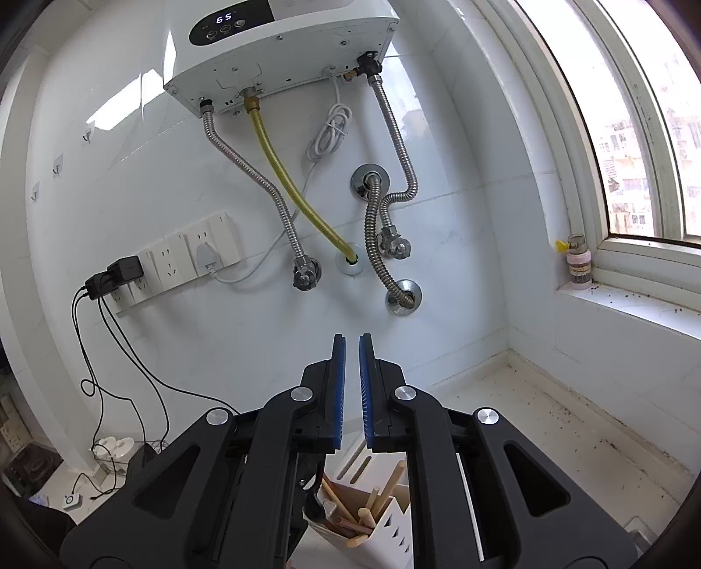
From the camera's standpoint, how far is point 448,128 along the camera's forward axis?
425 mm

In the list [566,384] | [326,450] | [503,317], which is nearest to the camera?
[326,450]

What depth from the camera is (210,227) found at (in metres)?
0.405

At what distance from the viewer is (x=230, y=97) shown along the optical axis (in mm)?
333

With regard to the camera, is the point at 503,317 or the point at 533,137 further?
the point at 503,317

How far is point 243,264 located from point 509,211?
1.529 ft

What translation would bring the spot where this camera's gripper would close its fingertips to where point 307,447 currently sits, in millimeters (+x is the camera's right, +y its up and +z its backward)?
(-13, -12, 64)

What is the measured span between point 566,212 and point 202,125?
0.639m

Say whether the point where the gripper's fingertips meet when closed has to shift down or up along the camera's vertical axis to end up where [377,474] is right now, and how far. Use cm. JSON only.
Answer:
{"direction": "down", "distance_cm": 16.2}

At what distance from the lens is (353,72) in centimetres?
33.8

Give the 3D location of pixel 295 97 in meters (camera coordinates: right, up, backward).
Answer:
(-0.092, 0.309, -0.385)

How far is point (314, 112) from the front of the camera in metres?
0.394

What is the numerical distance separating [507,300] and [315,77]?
0.561 m

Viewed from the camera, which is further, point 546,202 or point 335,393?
point 546,202

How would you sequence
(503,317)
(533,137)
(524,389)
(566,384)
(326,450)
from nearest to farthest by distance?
(326,450) < (533,137) < (566,384) < (524,389) < (503,317)

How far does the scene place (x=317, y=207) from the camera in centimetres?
42.6

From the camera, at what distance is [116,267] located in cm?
33.2

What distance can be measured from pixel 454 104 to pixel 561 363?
51.8cm

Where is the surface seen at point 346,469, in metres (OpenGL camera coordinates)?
(-0.002, -0.201, -0.229)

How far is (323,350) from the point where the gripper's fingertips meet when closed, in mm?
357

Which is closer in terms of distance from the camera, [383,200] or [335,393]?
[335,393]

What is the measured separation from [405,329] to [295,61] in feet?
1.600

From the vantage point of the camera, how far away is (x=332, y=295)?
0.454 metres

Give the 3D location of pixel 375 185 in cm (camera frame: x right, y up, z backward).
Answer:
(3.8, 13.1, -37.1)

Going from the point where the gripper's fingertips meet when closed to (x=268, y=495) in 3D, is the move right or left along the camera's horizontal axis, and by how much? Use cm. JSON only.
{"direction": "left", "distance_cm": 1.8}

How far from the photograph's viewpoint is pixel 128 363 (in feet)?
1.427

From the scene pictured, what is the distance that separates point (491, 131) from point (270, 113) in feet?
1.231
